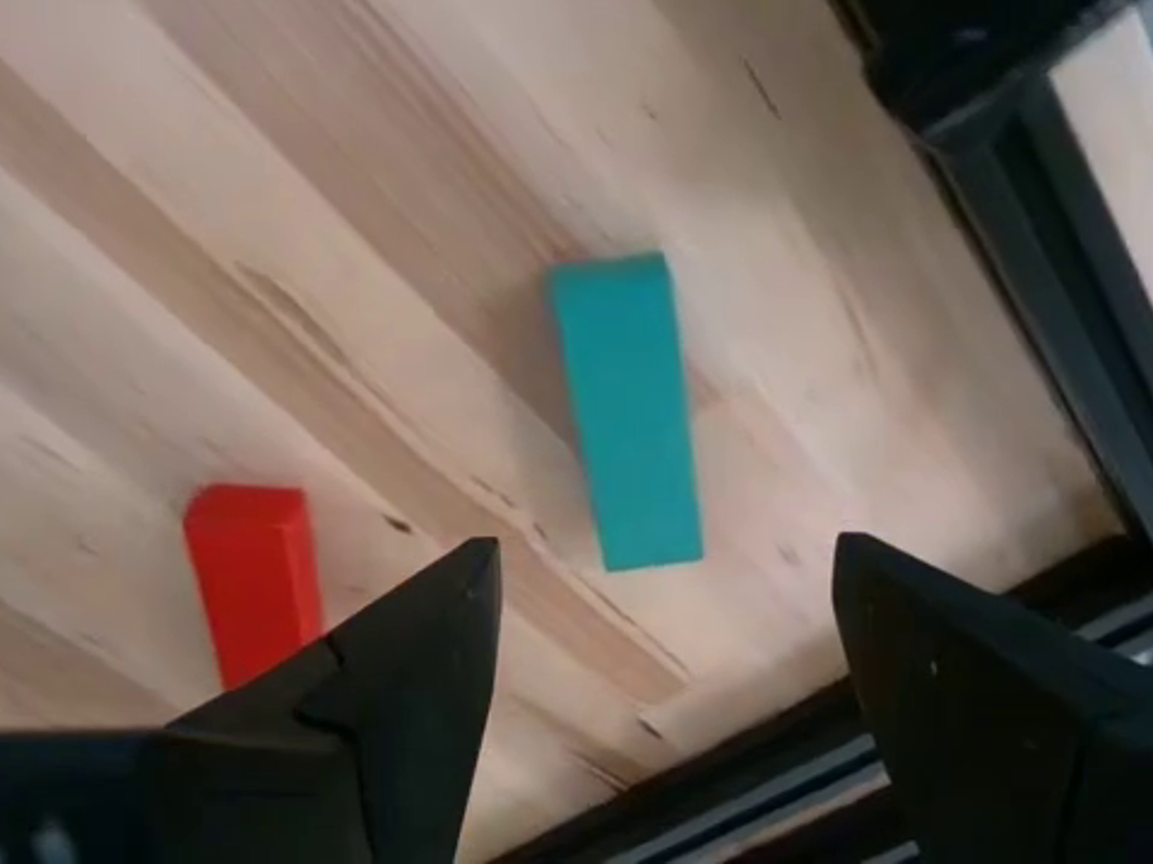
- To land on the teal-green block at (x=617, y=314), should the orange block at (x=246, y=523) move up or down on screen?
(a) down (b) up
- (b) up
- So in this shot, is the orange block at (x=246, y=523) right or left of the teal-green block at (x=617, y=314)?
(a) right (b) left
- (b) left
